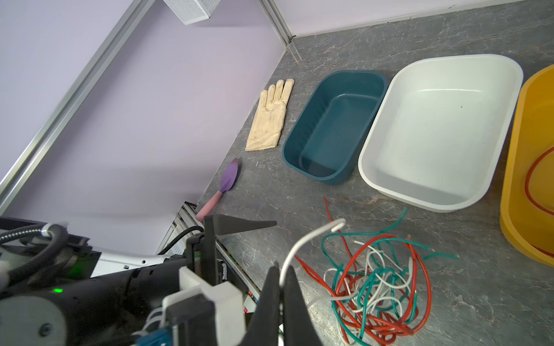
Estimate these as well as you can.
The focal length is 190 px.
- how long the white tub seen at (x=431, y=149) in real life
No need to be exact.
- 247 mm
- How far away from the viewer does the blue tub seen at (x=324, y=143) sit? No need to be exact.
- 473 mm
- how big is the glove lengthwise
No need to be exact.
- 243 mm
